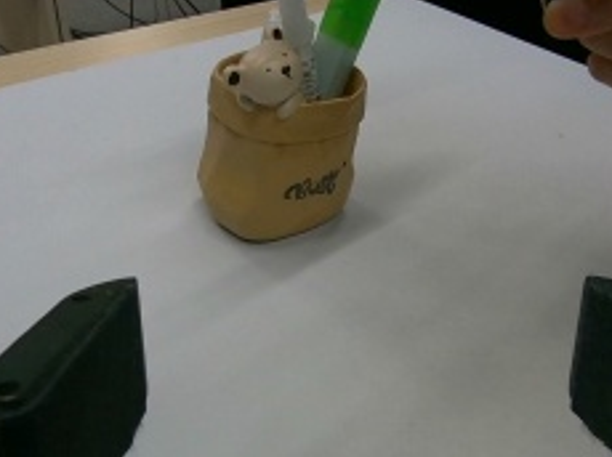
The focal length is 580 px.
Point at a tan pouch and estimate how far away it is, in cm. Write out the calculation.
Position in the image: (278, 163)
Endpoints: (207, 142), (352, 162)
Size in the image = √((352 - 207)² + (162 - 142)²) = 146 px
Physical size ≈ 7.4 cm
Distance = focal length × physical size / size in the image = 580 × 7.4 / 146 = 29.4 cm
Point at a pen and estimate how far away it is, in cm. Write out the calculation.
Position in the image: (349, 9)
Endpoints: (322, 20), (366, 37)
Size in the image = √((366 - 322)² + (37 - 20)²) = 47 px
Physical size ≈ 2.4 cm
Distance = focal length × physical size / size in the image = 580 × 2.4 / 47 = 29.6 cm
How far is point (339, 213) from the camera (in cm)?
32.6
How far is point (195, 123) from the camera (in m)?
0.391
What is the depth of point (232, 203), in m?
0.290
